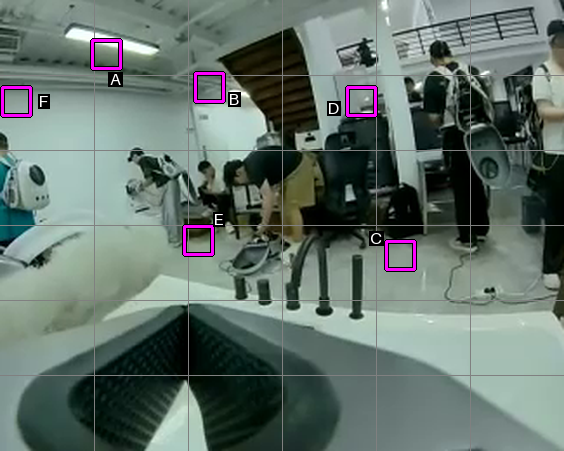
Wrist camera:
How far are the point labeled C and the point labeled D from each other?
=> Roughly 2.95 m
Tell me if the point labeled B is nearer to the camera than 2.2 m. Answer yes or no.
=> No
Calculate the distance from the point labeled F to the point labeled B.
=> Roughly 3.30 m
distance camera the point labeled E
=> Roughly 3.50 m
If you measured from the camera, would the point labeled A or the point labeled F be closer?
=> The point labeled F
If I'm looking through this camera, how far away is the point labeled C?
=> Roughly 2.42 m
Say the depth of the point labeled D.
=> Roughly 4.25 m
